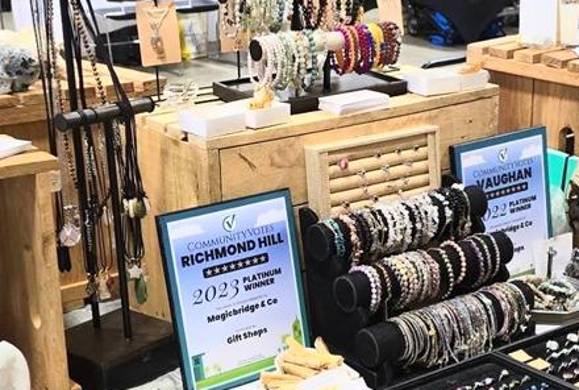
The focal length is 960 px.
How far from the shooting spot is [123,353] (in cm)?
197

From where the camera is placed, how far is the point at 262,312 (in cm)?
200

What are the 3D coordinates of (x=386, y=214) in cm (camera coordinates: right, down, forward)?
(21, 4, 206)

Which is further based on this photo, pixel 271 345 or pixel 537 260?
pixel 537 260

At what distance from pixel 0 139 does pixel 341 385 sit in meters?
0.81

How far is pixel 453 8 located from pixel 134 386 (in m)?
5.61

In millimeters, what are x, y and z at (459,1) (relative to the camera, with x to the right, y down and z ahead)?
(1243, -1407, 7008)

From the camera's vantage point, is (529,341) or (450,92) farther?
(450,92)

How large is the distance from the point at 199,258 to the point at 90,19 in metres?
0.68

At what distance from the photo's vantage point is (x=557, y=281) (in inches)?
91.2

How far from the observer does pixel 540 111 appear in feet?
9.32

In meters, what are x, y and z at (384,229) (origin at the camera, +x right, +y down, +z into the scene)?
(0.20, 0.07, 2.04)

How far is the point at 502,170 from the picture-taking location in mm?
2446

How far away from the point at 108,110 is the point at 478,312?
0.86m

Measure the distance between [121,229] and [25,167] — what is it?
0.32m

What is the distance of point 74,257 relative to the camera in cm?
287

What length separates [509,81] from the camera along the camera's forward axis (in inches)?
114

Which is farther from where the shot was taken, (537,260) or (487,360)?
(537,260)

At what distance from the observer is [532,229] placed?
2518mm

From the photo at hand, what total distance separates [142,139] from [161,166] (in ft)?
0.32

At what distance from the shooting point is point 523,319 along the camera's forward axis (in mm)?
2076

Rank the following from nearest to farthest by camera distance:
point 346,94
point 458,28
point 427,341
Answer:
point 427,341
point 346,94
point 458,28

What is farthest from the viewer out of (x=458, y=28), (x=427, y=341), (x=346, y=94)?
(x=458, y=28)
